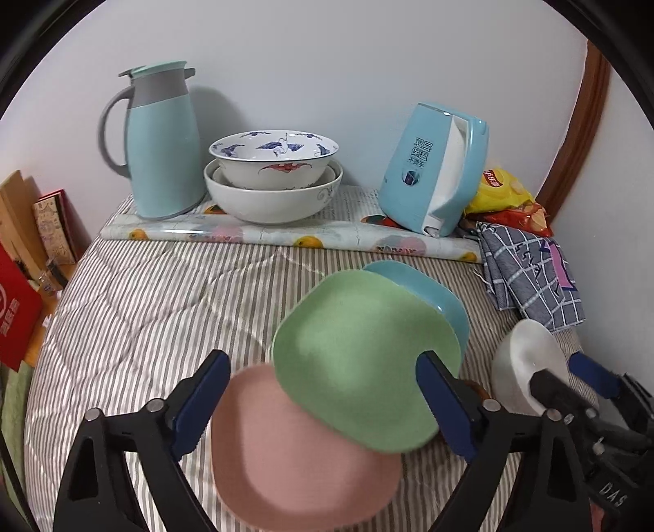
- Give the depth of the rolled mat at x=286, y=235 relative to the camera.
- Depth: 12.1 inches.
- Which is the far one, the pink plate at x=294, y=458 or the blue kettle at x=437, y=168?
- That's the blue kettle.
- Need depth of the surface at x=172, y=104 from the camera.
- Looks like 8.8 inches.
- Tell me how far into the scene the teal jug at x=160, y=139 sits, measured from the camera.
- Estimated at 9.5 inches.
